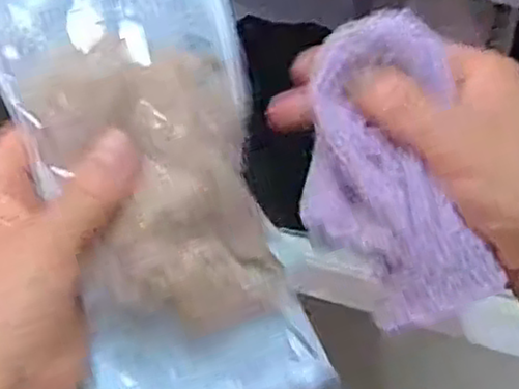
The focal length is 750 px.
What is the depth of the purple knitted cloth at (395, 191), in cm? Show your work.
Endpoints: (348, 22), (426, 328)
Actual size: about 12.0 cm
Apparent size = sqrt((426 - 348)^2 + (328 - 22)^2) = 316 px
Distance from the camera = focal length * actual size / apparent size = 750 * 12.0 / 316 = 28.5 cm
